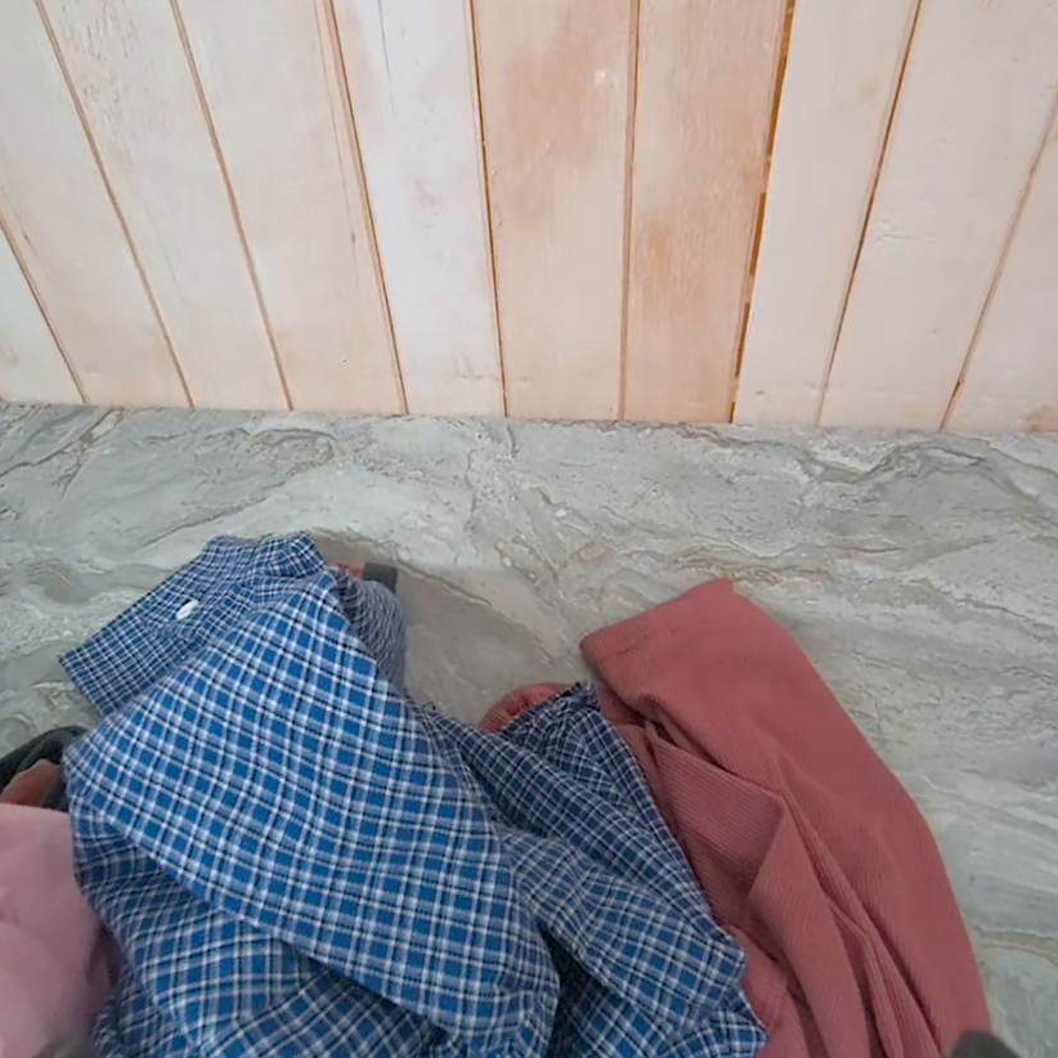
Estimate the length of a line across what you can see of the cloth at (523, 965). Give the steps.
Physical size ≈ 16.3 cm
Opposite edges: (119, 956), (742, 970)
Size in pixels = √((742 - 119)² + (970 - 956)²) = 623 px
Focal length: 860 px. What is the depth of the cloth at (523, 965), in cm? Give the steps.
Depth = focal length · physical size / size in pixels = 860 · 16.3 / 623 = 22.5 cm
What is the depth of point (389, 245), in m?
0.467
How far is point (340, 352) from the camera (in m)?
0.519
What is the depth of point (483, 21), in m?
0.386
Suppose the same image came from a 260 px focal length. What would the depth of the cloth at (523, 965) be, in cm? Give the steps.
Depth = focal length · physical size / size in pixels = 260 · 16.3 / 623 = 6.8 cm
